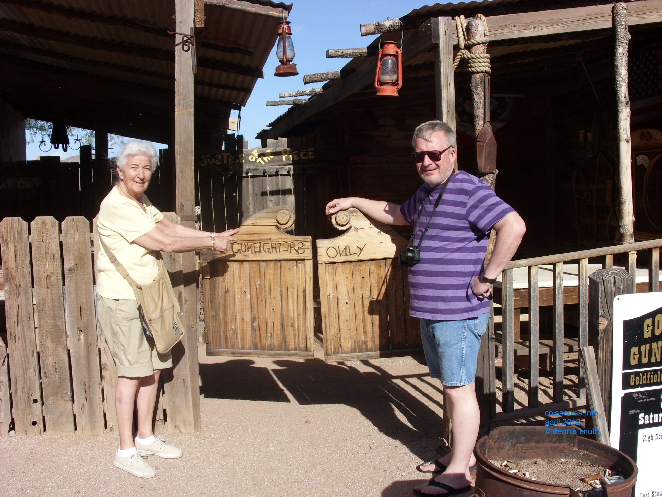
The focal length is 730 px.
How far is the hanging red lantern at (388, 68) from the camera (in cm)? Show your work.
Opposite edges: (388, 41), (388, 95)
True span ~ 28.2 cm
Span in pixels = 95 - 41 = 54 px
Distance = focal length * true span / span in pixels = 730 * 28.2 / 54 = 381.2 cm
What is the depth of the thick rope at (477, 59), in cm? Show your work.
Opposite edges: (478, 13), (478, 72)
True span ~ 28.9 cm
Span in pixels = 72 - 13 = 59 px
Distance = focal length * true span / span in pixels = 730 * 28.9 / 59 = 357.6 cm
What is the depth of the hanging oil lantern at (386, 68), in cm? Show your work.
Opposite edges: (390, 41), (387, 95)
True span ~ 28.3 cm
Span in pixels = sqrt((390 - 387)**2 + (95 - 41)**2) = 54 px
Distance = focal length * true span / span in pixels = 730 * 28.3 / 54 = 382.6 cm
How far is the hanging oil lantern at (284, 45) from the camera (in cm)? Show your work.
Opposite edges: (286, 21), (285, 76)
True span ~ 29.6 cm
Span in pixels = sqrt((286 - 285)**2 + (76 - 21)**2) = 55 px
Distance = focal length * true span / span in pixels = 730 * 29.6 / 55 = 392.9 cm
